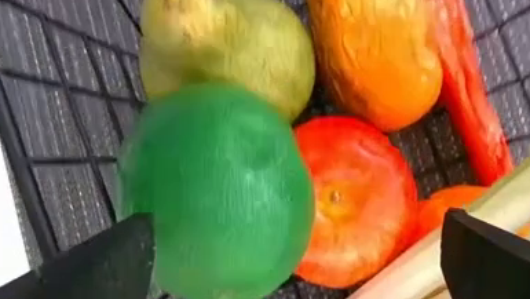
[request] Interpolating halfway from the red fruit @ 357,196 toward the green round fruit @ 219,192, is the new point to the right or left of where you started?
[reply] Left.
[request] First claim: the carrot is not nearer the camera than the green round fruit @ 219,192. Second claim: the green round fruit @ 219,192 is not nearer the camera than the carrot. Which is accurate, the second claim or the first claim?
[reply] The first claim.
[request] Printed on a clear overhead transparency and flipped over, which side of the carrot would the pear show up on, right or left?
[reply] Right.
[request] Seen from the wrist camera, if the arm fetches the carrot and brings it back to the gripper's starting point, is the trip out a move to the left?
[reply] No.
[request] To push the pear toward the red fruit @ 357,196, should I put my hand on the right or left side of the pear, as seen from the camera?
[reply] Left.
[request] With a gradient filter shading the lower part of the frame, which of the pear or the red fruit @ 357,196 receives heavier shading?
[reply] The red fruit.
